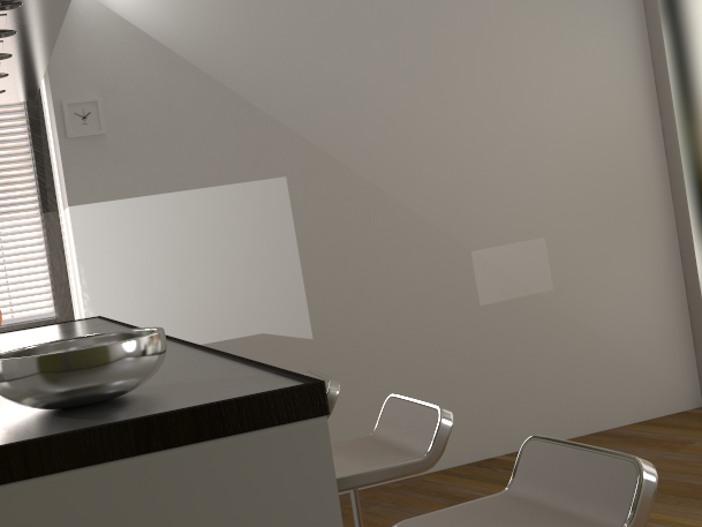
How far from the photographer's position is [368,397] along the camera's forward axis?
534 centimetres

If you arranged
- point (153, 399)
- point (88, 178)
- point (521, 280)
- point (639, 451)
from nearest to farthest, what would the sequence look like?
point (153, 399)
point (88, 178)
point (639, 451)
point (521, 280)

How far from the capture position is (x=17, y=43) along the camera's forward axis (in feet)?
8.96

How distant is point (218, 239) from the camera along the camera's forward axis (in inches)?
200

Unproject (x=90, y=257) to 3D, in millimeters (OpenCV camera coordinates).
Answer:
(-1244, -28, 4851)

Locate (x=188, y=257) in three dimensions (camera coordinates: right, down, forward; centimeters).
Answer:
(-80, -3, 501)

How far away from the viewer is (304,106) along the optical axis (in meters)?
5.24

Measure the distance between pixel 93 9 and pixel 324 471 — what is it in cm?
381

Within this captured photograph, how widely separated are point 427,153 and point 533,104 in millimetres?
718

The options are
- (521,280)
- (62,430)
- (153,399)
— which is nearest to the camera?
(62,430)

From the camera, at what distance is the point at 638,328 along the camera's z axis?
233 inches

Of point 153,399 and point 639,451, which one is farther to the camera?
point 639,451

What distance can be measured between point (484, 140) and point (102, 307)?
224 cm

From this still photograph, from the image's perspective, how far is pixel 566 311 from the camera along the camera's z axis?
5.76 metres

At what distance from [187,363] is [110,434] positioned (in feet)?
2.16

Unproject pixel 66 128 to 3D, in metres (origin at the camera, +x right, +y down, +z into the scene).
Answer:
(-1.35, -0.64, 4.81)

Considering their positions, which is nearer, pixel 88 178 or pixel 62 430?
pixel 62 430

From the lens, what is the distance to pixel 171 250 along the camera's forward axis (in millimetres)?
4984

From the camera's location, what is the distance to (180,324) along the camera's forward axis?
16.4 feet

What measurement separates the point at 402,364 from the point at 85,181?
1882mm

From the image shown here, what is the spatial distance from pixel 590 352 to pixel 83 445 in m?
4.68

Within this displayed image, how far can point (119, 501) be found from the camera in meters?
1.49

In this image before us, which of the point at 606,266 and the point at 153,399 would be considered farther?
the point at 606,266
